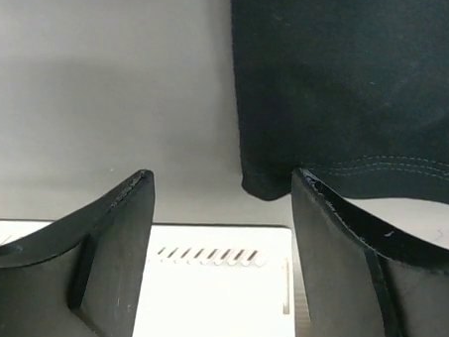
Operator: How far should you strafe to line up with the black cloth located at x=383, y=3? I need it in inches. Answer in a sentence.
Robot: For the fingers to line up with the black cloth located at x=383, y=3, the hand should shift 1.6 inches to the right.
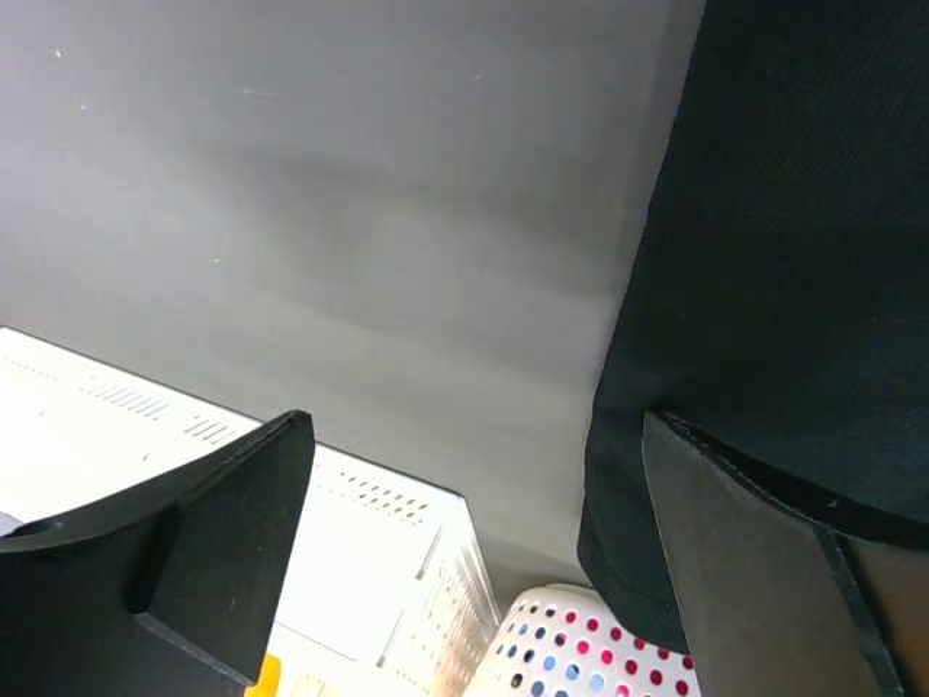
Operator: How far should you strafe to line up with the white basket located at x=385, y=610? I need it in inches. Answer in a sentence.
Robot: For the fingers to line up with the white basket located at x=385, y=610, the hand should shift 1.4 inches to the left.
